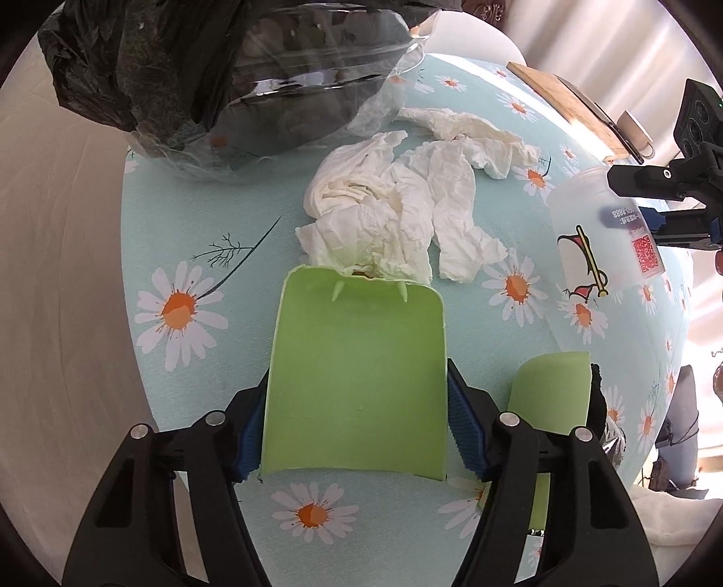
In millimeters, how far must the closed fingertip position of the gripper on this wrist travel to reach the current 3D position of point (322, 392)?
40

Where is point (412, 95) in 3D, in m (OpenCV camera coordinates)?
(0.050, -0.191, 0.216)

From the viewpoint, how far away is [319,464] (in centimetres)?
8.1

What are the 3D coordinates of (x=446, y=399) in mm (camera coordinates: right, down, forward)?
(32, 40, 96)

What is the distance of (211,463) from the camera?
0.05 metres

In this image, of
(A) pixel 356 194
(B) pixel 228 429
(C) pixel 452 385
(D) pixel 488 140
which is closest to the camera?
(B) pixel 228 429

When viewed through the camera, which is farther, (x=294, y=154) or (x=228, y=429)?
(x=294, y=154)

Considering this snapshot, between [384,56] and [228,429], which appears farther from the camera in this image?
[384,56]

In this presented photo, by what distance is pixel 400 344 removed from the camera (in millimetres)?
104

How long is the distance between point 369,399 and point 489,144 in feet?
0.60

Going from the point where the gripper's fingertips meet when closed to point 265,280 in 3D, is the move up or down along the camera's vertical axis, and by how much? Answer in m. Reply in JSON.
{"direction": "up", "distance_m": 0.042}

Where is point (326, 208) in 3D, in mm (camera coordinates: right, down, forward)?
(-15, -37, 115)

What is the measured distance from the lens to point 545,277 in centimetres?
16.3

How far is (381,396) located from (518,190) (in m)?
0.20

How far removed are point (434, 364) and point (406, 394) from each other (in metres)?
0.02

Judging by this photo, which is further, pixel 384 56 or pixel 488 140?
pixel 488 140

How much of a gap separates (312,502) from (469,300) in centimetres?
13.3

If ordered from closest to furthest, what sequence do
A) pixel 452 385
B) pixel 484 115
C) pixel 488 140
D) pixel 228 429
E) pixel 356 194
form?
pixel 228 429, pixel 452 385, pixel 356 194, pixel 488 140, pixel 484 115

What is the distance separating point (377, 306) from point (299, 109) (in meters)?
0.10

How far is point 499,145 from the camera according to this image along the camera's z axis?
16.2 centimetres

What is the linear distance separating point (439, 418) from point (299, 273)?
0.249 feet

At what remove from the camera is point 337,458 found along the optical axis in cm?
8.3

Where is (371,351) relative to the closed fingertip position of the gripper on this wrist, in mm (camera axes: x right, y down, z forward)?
(4, -13, -29)

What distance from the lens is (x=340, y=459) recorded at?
0.08 meters

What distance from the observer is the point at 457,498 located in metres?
0.11

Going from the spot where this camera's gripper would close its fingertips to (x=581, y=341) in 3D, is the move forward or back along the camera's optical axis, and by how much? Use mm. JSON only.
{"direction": "forward", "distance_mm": 21}

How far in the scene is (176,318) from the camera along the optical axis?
121mm
